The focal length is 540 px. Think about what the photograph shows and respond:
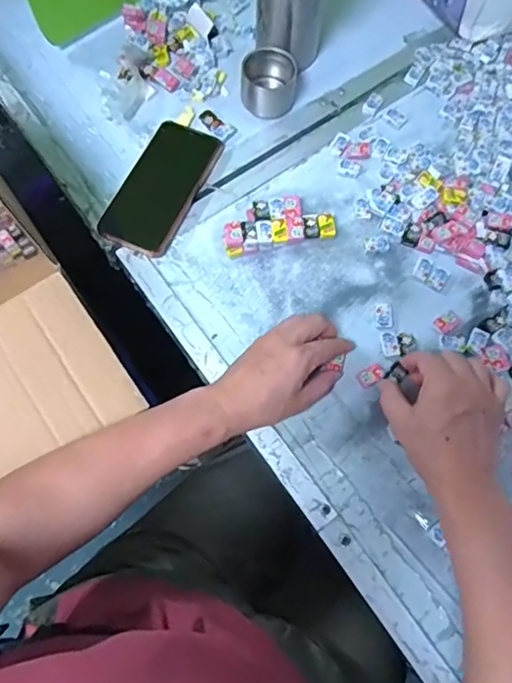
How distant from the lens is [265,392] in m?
0.471

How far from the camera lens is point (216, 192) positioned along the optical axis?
2.011ft

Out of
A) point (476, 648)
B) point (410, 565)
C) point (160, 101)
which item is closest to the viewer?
point (476, 648)

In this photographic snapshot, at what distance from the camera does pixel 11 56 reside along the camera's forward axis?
0.661 m

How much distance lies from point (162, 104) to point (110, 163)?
9.8 cm

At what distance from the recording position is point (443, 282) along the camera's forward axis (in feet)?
1.883

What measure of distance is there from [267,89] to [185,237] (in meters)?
0.205

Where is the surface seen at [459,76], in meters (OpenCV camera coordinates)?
(0.248, -0.324, 0.656)

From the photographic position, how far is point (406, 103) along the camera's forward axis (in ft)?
2.132

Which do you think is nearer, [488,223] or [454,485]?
[454,485]

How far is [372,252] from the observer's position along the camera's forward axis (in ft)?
1.925

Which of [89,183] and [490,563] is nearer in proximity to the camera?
[490,563]

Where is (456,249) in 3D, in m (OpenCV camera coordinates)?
(0.216, -0.099, 0.579)

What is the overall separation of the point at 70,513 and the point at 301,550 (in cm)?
31.1

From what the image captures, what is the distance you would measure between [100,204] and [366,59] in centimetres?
38.2

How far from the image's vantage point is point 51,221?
4.612ft

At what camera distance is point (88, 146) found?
2.066 feet

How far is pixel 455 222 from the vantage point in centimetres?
57.5

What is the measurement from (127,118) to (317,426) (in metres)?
0.420

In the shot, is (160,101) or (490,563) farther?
(160,101)

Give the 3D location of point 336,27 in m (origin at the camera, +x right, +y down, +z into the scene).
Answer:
(0.102, -0.399, 0.684)

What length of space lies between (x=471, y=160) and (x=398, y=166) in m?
0.080

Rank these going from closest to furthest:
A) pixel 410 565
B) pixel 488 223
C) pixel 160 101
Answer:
1. pixel 410 565
2. pixel 488 223
3. pixel 160 101
